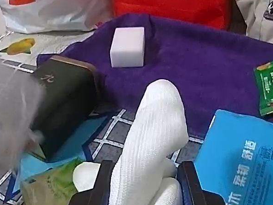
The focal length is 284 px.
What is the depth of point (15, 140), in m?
0.187
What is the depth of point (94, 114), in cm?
37.0
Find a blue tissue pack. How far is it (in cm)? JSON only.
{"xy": [252, 166], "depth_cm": 22.1}
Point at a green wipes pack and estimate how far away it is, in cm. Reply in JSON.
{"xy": [49, 189], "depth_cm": 25.3}
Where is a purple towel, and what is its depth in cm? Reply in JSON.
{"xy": [201, 65], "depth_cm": 44.1}
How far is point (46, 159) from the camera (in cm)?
30.6
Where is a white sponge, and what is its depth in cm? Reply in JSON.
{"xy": [128, 46], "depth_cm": 43.3}
